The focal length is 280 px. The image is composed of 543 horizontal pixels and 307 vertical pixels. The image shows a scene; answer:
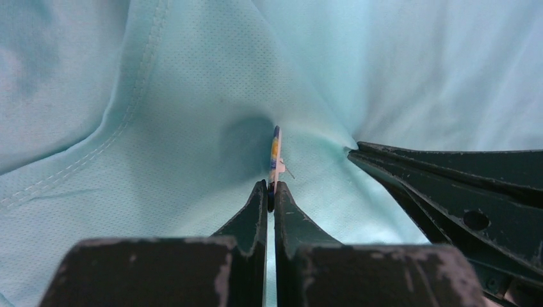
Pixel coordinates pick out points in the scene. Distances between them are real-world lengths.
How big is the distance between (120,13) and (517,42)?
29.3cm

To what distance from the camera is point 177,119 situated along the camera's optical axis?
0.127m

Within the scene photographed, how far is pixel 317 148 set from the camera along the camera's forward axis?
167 millimetres

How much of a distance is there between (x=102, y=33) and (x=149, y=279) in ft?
0.361

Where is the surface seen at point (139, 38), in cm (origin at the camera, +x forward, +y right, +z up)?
(11.1, -5.6, 4.7)

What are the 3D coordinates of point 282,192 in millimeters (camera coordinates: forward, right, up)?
(124, 3, -17)

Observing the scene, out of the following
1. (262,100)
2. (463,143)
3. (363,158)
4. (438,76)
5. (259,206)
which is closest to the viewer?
(259,206)

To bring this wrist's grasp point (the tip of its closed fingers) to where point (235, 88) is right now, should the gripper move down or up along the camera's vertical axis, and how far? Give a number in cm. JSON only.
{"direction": "up", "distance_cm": 5.1}

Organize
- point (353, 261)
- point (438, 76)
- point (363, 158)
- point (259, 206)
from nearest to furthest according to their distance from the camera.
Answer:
point (353, 261) → point (259, 206) → point (363, 158) → point (438, 76)

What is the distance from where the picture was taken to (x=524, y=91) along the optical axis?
256 mm

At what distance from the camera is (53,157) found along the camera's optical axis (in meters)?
0.110

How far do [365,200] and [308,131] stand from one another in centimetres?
7.3

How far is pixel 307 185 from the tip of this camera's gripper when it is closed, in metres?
0.030

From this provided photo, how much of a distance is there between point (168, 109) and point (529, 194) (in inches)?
5.86

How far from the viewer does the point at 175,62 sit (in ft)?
0.392

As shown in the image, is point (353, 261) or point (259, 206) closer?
point (353, 261)

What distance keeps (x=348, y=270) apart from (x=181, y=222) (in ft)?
0.412

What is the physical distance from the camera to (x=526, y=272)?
0.336 feet

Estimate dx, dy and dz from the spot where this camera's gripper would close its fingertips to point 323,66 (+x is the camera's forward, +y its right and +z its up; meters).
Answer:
(0.004, 0.028, 0.067)

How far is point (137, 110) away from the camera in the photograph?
0.388ft

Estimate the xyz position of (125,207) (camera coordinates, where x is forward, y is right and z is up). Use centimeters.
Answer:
(12.7, -6.9, -2.5)

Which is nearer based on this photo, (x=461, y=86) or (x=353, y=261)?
(x=353, y=261)

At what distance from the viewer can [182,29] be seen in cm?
11.7

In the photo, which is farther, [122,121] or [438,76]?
[438,76]

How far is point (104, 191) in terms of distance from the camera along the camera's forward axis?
12.1 cm

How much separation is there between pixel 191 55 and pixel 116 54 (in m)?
0.029

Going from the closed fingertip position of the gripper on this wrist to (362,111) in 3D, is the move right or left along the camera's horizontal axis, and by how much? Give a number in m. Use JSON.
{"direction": "right", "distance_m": 0.056}
